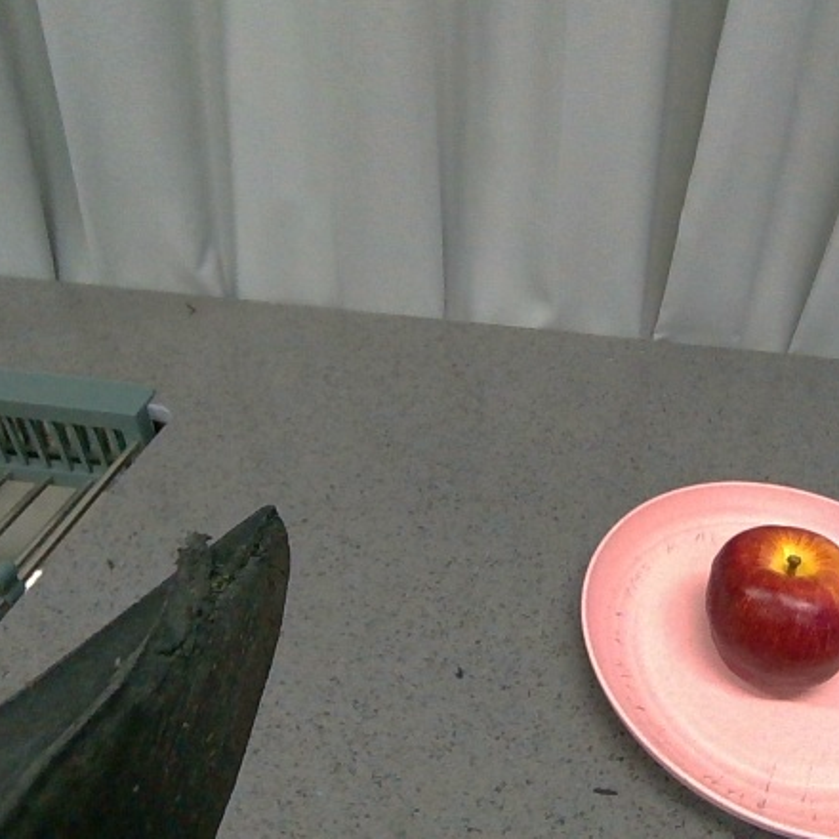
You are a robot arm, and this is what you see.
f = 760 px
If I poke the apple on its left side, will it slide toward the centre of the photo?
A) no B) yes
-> A
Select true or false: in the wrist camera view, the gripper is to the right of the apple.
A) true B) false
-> B
